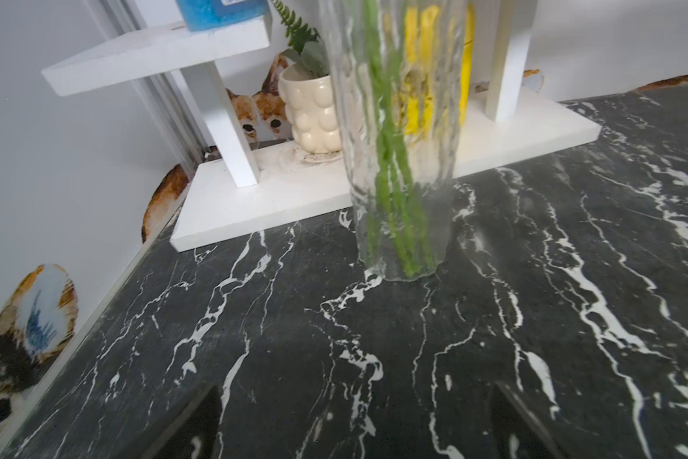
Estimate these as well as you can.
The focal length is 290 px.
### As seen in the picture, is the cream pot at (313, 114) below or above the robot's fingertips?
Above.

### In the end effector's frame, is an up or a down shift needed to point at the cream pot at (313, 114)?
Up.

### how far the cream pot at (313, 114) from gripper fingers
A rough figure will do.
295 millimeters.

